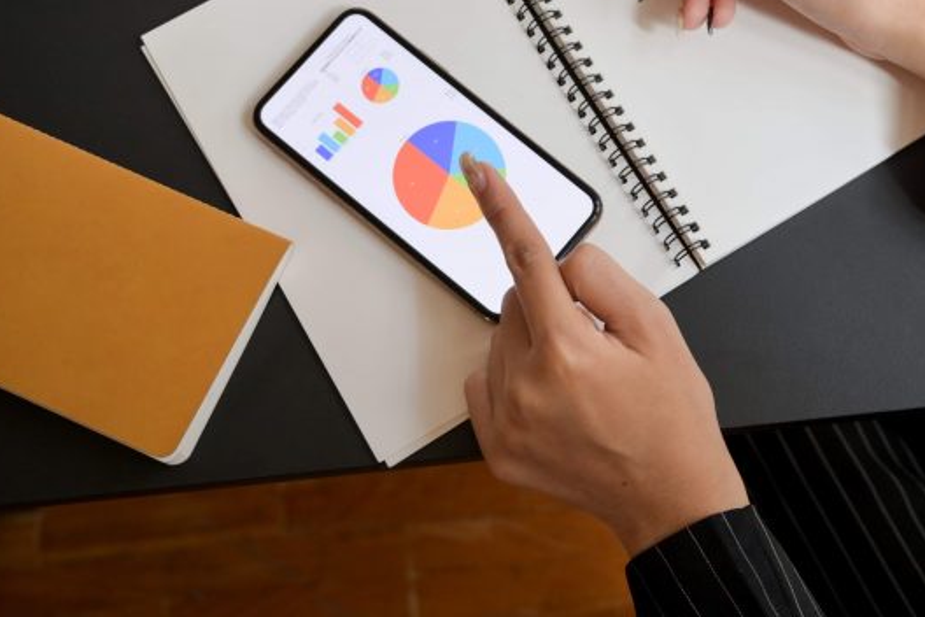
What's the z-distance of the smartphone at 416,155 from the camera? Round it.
approx. 28in
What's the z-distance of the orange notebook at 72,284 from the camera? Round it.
approx. 27in
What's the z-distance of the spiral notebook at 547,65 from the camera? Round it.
approx. 29in
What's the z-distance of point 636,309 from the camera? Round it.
approx. 27in
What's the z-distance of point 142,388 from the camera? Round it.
approx. 27in
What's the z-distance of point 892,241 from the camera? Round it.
approx. 29in
